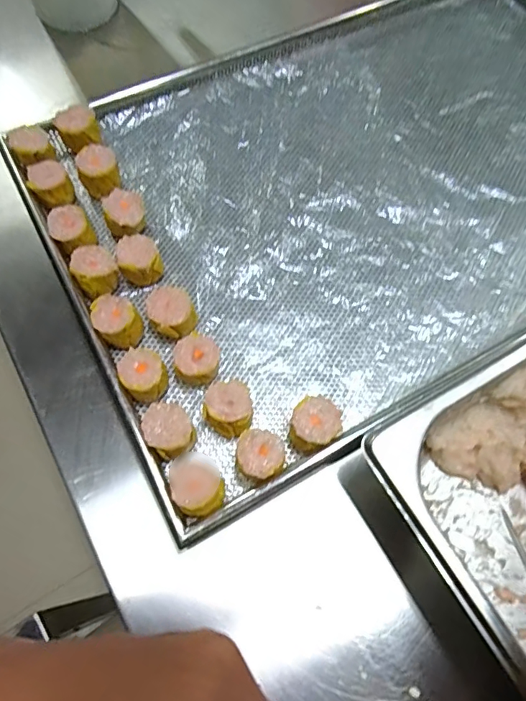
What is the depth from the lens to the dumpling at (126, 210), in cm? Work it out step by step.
Opposite edges: (118, 188), (118, 238)
Physical span across the line of sight ≈ 4.5 cm
Span in pixels = 238 - 188 = 50 px
Focal length ≈ 480 px
Depth = focal length × physical span / span in pixels = 480 × 4.5 / 50 = 43.2 cm
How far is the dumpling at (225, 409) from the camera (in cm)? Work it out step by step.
Opposite edges: (228, 381), (228, 438)
Physical span across the line of sight ≈ 4.4 cm
Span in pixels = 438 - 381 = 57 px
Depth = focal length × physical span / span in pixels = 480 × 4.4 / 57 = 37.1 cm
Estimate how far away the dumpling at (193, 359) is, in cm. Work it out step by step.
Opposite edges: (195, 332), (195, 385)
Physical span across the line of sight ≈ 4.2 cm
Span in pixels = 385 - 332 = 53 px
Depth = focal length × physical span / span in pixels = 480 × 4.2 / 53 = 38.0 cm
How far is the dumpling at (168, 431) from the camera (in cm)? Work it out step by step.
Opposite edges: (168, 403), (168, 460)
Physical span across the line of sight ≈ 4.3 cm
Span in pixels = 460 - 403 = 57 px
Depth = focal length × physical span / span in pixels = 480 × 4.3 / 57 = 36.2 cm
